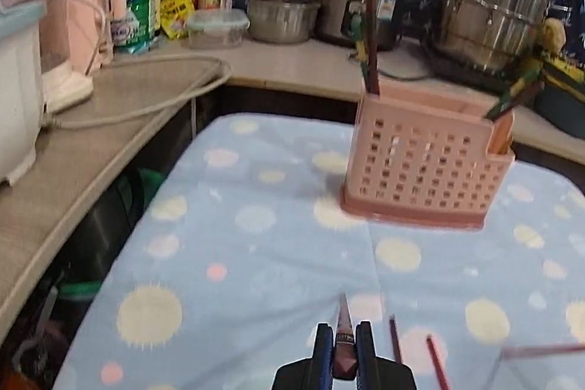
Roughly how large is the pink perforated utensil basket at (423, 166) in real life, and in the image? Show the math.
True size ≈ 15.8 cm
Edges: (420, 225), (439, 92)
Apparent size = √((439 - 420)² + (225 - 92)²) = 134 px
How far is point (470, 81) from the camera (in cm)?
79.5
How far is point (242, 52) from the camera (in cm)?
72.3
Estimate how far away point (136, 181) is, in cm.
60.3
